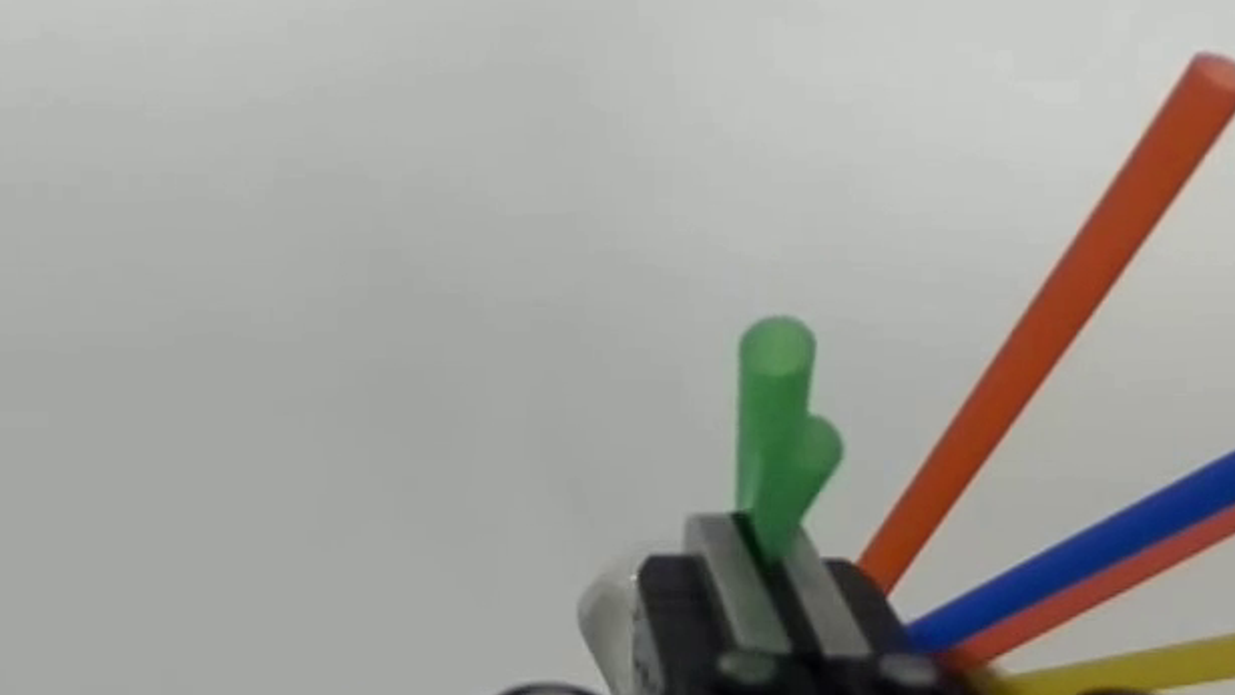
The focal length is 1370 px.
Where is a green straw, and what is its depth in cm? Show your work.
Position in the image: (796, 467)
Opposite edges: (753, 539), (824, 418)
Apparent size = sqrt((824 - 753)**2 + (539 - 418)**2) = 140 px
True size ~ 1.6 cm
Depth = focal length * true size / apparent size = 1370 * 1.6 / 140 = 15.7 cm
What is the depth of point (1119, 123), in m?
0.449
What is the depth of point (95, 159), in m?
0.359
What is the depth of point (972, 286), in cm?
42.3
